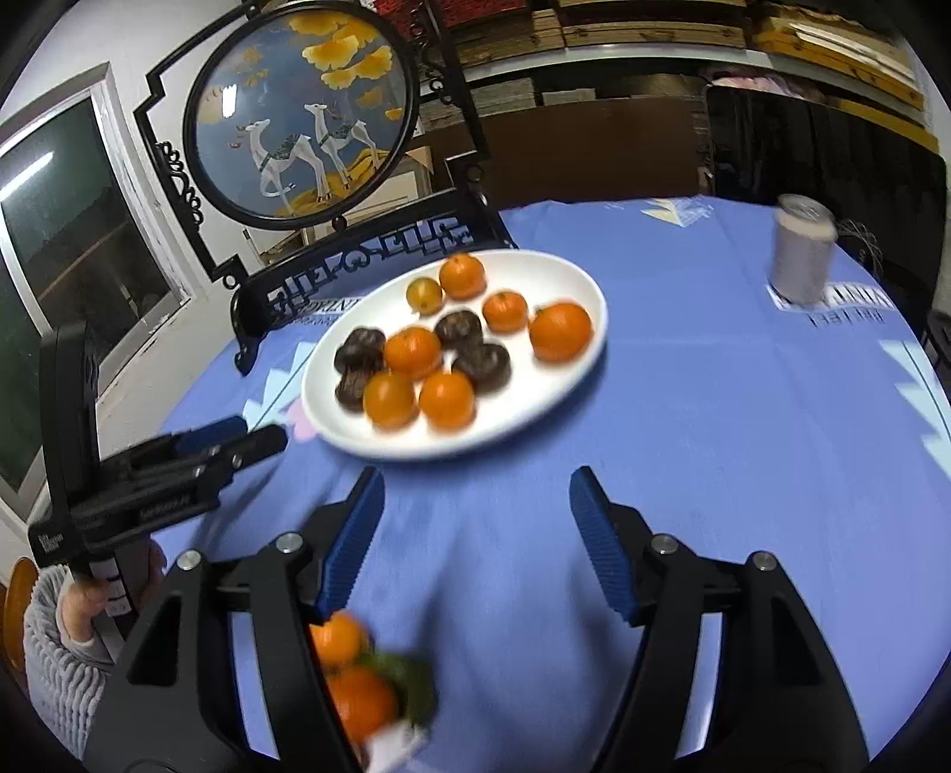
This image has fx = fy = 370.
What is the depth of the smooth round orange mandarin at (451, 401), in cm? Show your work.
True size ≈ 3.6 cm
Edge pixels: (419, 401), (475, 401)
Size in pixels = 475 - 419 = 56 px
Distance = focal length * true size / size in pixels = 370 * 3.6 / 56 = 23.8 cm
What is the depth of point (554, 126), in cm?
86.1
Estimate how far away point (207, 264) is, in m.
0.384
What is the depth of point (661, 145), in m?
0.769
